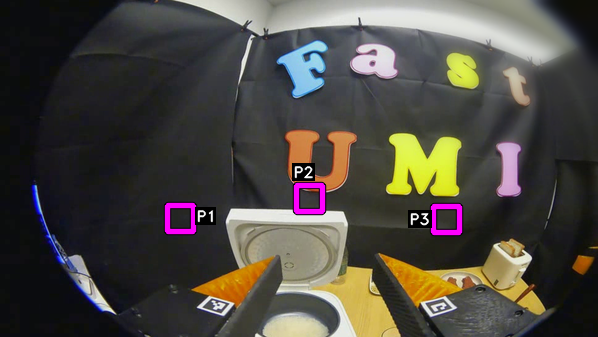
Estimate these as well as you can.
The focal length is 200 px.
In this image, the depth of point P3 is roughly 65 cm.
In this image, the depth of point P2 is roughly 85 cm.
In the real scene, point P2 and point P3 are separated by 62 cm, point to point.
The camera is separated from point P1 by 69 cm.
